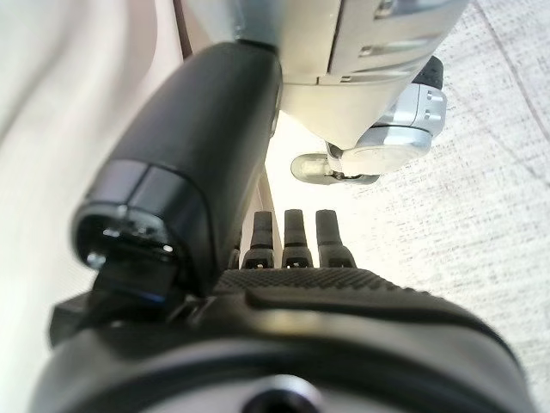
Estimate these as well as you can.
1. Estimate, in the real 3D scene, the distance from the spot at pixel [544, 189] to the spot at pixel [492, 287]. Report lengths in centimetres. Reply in plain English.
Approximately 22.0 cm.
2. i need the depth for the spot at pixel [492, 287]
Report lengths in centimetres. Reply in plain English.
Maybe 53.5 cm.
3. How far does the camera sit from the spot at pixel [544, 189] in centimetres? Reply in plain English.
Close to 50.5 cm.
4. Check whether the distance from the camera to the spot at pixel [449, 238] exceeds 100 cm.
No.
5. Given 30 cm, is the spot at pixel [495, 86] nearer the camera than that?
No.
6. Next, the distance between the spot at pixel [495, 86] and the spot at pixel [351, 214]. Report lengths in centimetres. Reply in plain English.
They're about 38.1 cm apart.
7. Tell me the distance from the viewpoint to the spot at pixel [381, 179]. Report lengths in centimetres. Reply in plain English.
It's roughly 59.5 cm from the lens.
